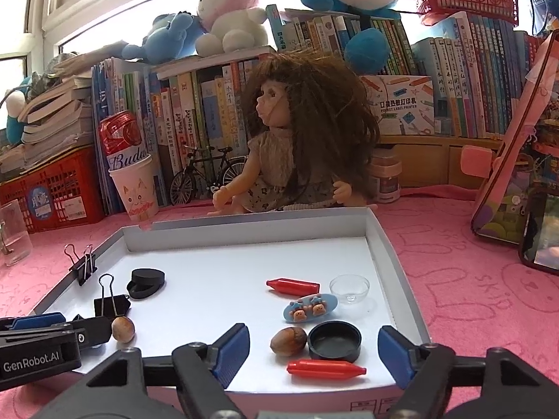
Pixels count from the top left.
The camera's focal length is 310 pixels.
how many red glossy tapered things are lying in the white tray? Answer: There are two red tapered things in the tray.
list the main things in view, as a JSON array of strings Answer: ["doll", "books", "plush toys", "model bicycle", "red and white can", "paper cup", "red basket", "white tray", "binder clips", "red glossy tapered objects", "brown nuts", "blue oval piece with brown beads", "small clear dish", "black round caps", "pink cloth", "gripper"]
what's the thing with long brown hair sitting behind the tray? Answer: It's a doll in a light brownish dress.
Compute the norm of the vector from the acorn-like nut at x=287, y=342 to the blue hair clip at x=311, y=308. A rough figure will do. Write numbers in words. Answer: Four centimetres.
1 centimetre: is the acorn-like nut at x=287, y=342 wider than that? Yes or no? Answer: Yes.
